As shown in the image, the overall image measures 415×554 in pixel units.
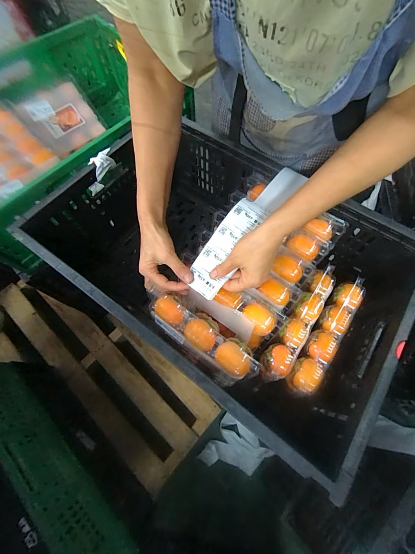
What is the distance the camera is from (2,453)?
0.504 m

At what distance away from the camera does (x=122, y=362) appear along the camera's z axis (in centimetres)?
93.8

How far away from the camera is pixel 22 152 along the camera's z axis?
57.3 cm

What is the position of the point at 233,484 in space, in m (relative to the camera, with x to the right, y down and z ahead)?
(0.097, 0.755, 0.912)

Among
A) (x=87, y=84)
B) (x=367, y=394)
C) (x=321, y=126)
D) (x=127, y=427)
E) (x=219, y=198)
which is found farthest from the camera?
(x=127, y=427)

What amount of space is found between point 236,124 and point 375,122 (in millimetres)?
252

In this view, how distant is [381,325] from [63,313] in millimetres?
1070

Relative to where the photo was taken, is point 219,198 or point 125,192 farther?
point 219,198

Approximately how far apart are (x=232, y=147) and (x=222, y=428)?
95.1 centimetres

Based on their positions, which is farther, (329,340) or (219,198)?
(219,198)

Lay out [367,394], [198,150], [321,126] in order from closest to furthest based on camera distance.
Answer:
[367,394], [321,126], [198,150]

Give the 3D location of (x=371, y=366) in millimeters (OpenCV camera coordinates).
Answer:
(231, 125, 341)

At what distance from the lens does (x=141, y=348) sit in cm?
96.2

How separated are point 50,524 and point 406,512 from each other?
670 millimetres

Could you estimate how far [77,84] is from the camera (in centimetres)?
70.3

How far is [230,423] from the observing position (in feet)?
3.138

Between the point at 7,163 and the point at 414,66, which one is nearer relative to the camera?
the point at 414,66

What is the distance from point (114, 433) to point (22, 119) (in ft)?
3.193

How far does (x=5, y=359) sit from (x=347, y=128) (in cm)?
126.6

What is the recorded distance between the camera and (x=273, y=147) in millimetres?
420

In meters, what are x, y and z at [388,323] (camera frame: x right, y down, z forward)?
(0.276, 0.070, 0.364)

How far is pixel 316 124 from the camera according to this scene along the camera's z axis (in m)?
0.361

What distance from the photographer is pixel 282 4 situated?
18.3 cm
